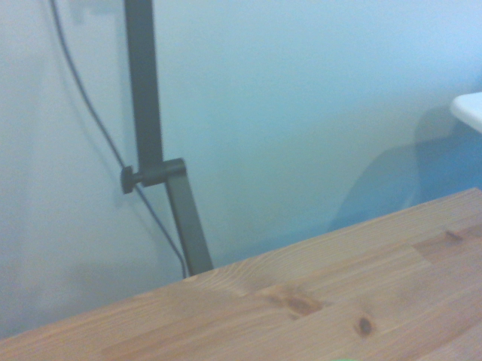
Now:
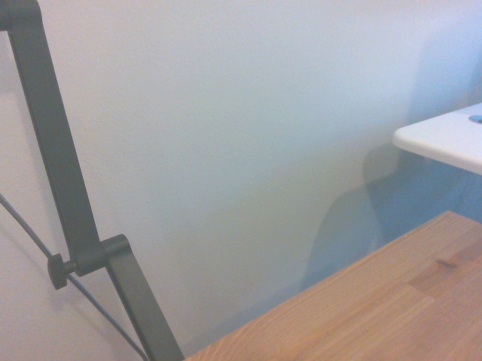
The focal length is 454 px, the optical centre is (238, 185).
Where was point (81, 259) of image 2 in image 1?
[147, 174]
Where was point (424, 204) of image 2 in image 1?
[471, 171]
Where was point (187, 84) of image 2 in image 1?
[259, 30]
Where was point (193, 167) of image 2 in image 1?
[251, 105]
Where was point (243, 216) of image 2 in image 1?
[289, 154]
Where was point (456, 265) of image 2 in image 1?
[463, 240]
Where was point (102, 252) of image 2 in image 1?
[164, 170]
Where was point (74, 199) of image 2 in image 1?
[148, 126]
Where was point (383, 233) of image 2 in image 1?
[422, 191]
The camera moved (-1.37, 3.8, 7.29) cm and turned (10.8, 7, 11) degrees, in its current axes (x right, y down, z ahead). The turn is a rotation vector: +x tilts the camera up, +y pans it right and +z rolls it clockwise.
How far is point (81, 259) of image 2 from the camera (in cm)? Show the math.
Match in image 1: (147, 174)
Lens distortion: small
Without the rotation = (147, 174) rotated by (-10.8, -7, -11) degrees = (94, 285)
Parallax in y = 285 - 259 = 26 px
Pixels from centre = 285 - 185 = 100 px
Depth = (focal length × move down - pixels from centre × move ahead) / parallax = (454 × 3.8 - 100 × 7.29) / 26 = (1725.2 - 729) / 26 = 996.2 / 26 = 38.3 cm
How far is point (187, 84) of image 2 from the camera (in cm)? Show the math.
Match in image 1: (259, 30)
Lens distortion: small
Without the rotation = (259, 30) rotated by (-10.8, -7, -11) degrees = (183, 124)
Parallax in y = 124 - 84 = 40 px
Pixels from centre = 124 - 185 = -61 px
Depth = (focal length × move down - pixels from centre × move ahead) / parallax = (454 × 3.8 - (-61) × 7.29) / 40 = (1725.2 - (-444.69)) / 40 = 2169.89 / 40 = 54.2 cm
